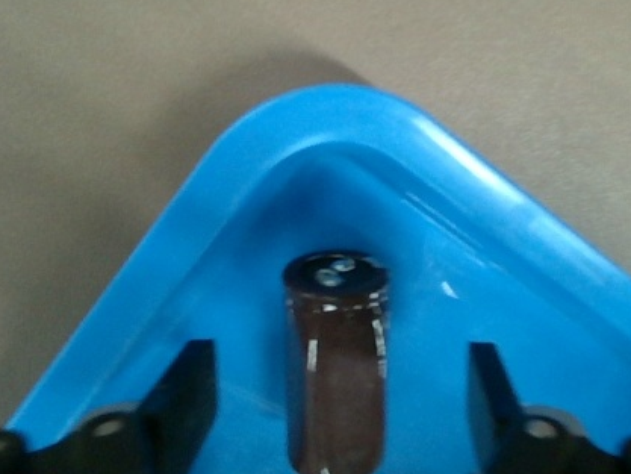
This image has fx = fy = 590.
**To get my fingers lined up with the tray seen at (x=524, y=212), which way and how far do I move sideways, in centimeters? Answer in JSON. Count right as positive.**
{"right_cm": 5}

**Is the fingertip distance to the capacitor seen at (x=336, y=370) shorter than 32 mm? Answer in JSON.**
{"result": true}

